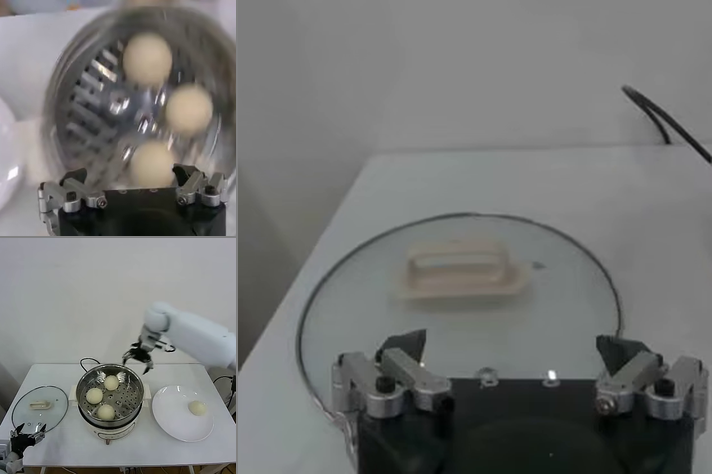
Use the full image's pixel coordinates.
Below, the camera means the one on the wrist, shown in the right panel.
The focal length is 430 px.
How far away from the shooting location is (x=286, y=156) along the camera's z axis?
66.7cm

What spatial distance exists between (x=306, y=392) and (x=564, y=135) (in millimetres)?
482

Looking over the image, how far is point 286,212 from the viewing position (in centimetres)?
72.5

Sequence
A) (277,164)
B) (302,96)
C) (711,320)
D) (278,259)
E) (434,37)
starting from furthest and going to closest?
(278,259)
(277,164)
(302,96)
(434,37)
(711,320)

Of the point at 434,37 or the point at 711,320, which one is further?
the point at 434,37

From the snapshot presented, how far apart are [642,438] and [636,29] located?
549 mm

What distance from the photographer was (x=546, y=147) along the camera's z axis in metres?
0.64

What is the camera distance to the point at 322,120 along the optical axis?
63.3cm

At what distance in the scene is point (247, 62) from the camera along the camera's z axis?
0.59 meters

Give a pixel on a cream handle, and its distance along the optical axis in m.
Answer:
[458, 273], 0.366 m

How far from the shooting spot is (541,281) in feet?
1.30

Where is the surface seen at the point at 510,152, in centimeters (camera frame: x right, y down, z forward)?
(5.3, -12.6, 63.2)

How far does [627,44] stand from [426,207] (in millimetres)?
342

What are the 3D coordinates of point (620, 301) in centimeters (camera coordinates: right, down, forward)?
(13.1, 5.9, 37.8)

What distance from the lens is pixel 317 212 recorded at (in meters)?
0.72

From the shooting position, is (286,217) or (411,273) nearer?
(411,273)

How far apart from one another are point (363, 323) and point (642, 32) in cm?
49.5

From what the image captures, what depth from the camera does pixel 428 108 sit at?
2.023 ft
